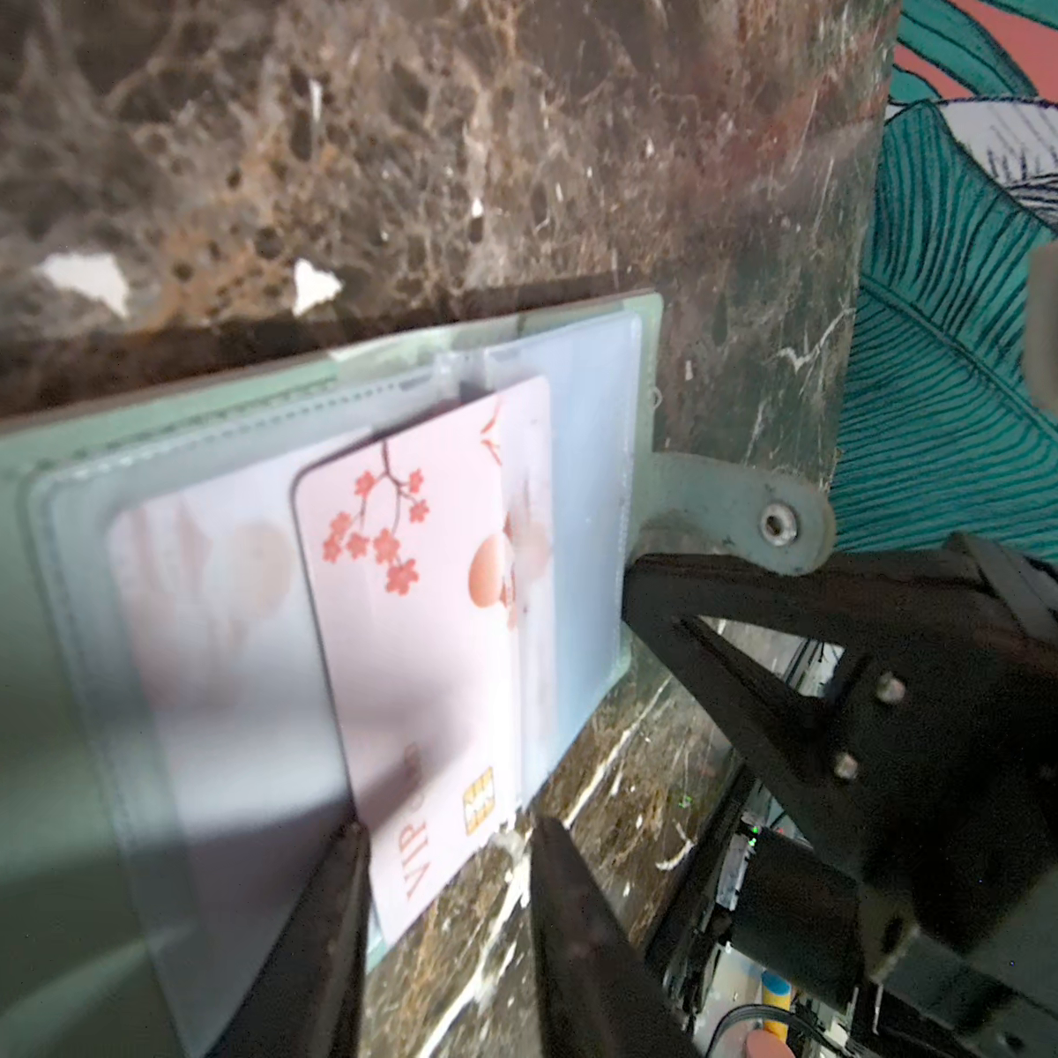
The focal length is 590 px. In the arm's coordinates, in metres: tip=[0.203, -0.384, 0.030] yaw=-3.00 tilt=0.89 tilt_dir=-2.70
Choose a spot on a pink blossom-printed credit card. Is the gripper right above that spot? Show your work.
Pink blossom-printed credit card: pixel (419, 596)
Spot straight below the gripper: (390, 822)
Error right in the image ≈ 0.006 m
Error up in the image ≈ 0.036 m
Image right, in the arm's axes = (cos(yaw), sin(yaw)) = (cos(-3.00), sin(-3.00)) = (-0.990, -0.141)
Image up, in the arm's axes = (-sin(yaw), cos(yaw)) = (0.141, -0.990)
Move = error right * image right + error up * image up = 0.006 * (-0.990, -0.141) + 0.036 * (0.141, -0.990) = (-0.001, -0.036) m
Target = tip + move = (0.203, -0.384) + (-0.001, -0.036) = (0.202, -0.420) m
Length of the move = sqrt((-0.001)^2 + (-0.036)^2) = 0.036 m
Lined up (within 0.02 m)? 0.036 >= 0.02, so no
